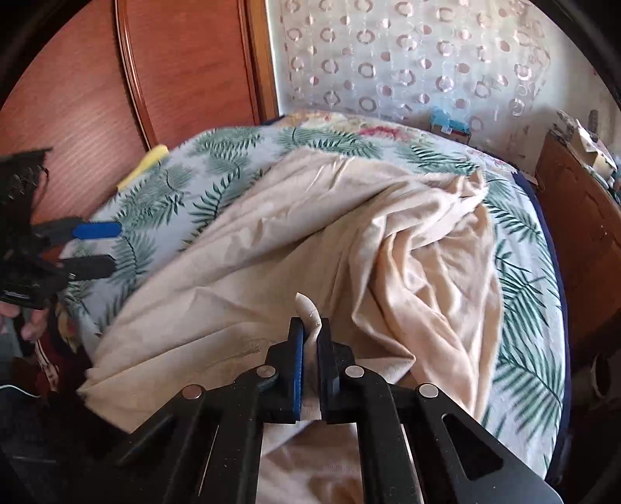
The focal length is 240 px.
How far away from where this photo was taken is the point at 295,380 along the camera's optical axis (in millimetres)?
77

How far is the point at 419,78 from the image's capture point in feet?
4.14

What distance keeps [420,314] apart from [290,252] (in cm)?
10.8

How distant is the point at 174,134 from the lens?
0.82 metres

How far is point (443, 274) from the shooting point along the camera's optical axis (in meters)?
0.15

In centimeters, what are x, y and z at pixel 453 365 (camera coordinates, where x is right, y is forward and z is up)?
(8.0, 10.6, -5.3)

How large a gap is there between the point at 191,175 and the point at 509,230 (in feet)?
1.45

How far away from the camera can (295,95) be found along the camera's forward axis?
184.4 cm

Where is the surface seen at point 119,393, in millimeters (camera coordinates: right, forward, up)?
(-134, 120, -91)

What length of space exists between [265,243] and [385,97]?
6.600ft

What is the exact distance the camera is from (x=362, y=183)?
0.22m

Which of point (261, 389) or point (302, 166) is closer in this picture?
point (261, 389)

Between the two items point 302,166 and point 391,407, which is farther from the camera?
point 302,166

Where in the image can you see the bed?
(536, 349)

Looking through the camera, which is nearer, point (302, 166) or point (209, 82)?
point (302, 166)

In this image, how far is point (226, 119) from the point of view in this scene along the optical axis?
1.03m

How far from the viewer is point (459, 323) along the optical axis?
0.13 m

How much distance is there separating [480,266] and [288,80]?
2.37 metres
